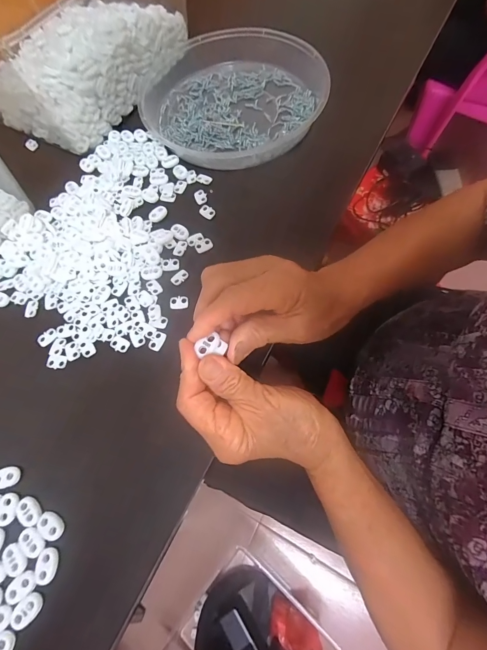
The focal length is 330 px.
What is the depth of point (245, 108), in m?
0.404
